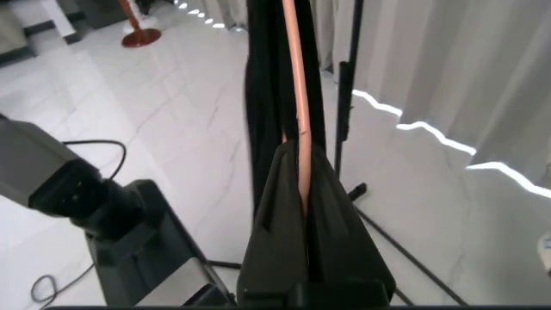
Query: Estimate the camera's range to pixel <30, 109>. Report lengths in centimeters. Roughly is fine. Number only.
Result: 221
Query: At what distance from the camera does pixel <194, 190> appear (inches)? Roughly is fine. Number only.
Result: 57
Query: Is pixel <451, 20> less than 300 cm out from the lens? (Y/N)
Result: Y
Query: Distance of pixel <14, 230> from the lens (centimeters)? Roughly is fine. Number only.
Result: 138
